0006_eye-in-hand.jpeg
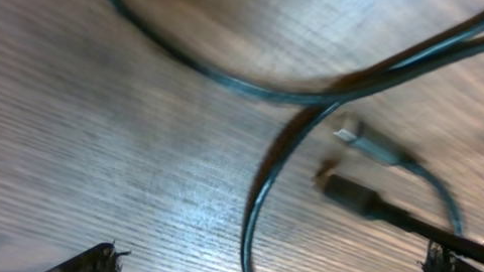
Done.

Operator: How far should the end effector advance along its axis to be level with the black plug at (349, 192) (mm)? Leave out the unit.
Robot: 44
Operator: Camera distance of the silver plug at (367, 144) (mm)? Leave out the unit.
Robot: 131
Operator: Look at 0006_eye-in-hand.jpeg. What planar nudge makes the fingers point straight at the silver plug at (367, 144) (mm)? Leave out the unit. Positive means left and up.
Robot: (-37, 16)
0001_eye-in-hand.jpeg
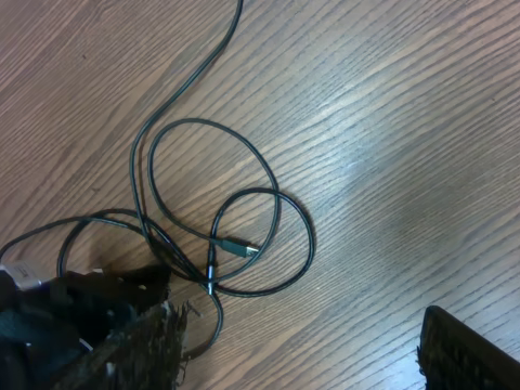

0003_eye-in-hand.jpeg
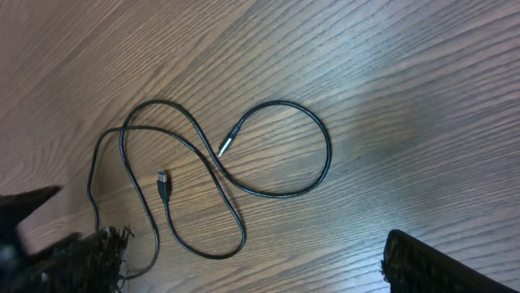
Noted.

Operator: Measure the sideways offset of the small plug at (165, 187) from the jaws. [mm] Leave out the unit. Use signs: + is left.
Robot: 128
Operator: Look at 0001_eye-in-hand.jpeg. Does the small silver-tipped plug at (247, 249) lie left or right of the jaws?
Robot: left
